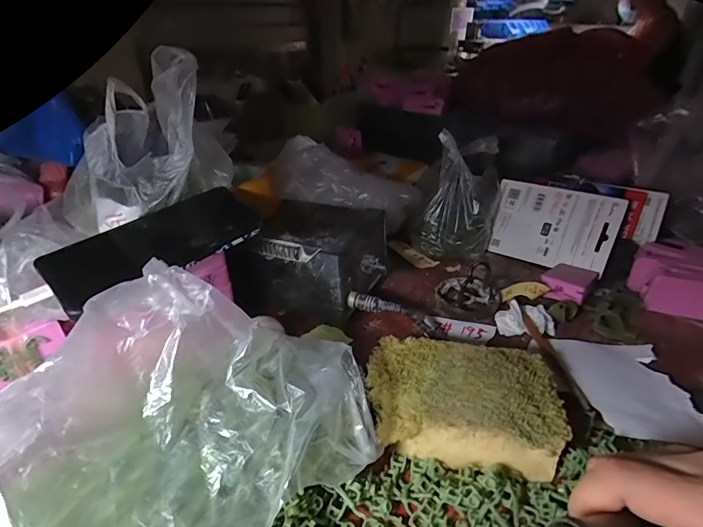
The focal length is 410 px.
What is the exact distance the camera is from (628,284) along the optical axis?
49.6 centimetres

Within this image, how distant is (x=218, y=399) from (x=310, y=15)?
1.679 meters

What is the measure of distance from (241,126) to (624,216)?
25.45 inches

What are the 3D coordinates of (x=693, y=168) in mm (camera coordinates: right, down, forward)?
(478, -133, 570)

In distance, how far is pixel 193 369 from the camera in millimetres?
236

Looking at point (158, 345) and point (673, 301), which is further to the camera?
point (673, 301)

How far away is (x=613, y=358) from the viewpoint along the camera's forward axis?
0.385 meters

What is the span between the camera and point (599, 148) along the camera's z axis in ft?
2.146

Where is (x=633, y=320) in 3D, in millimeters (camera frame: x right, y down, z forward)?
(303, 61, 438)

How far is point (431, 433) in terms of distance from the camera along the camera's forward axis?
0.283 meters

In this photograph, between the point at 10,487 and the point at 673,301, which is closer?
the point at 10,487

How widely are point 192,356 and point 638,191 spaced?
56.4 centimetres

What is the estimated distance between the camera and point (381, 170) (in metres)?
0.686

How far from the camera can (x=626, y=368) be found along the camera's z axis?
0.375 m

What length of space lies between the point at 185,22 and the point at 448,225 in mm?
1579

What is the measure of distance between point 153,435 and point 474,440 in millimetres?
201

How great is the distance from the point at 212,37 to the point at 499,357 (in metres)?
1.766

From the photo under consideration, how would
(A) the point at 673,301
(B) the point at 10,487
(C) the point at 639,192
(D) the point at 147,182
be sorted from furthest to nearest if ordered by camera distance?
(C) the point at 639,192
(A) the point at 673,301
(D) the point at 147,182
(B) the point at 10,487

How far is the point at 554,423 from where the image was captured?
0.284 meters

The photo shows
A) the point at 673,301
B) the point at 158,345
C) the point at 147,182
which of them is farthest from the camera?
the point at 673,301

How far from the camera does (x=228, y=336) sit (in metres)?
0.254

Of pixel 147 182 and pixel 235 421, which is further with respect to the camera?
pixel 147 182

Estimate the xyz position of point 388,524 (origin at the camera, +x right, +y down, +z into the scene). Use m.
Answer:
(0.024, 0.167, 0.260)
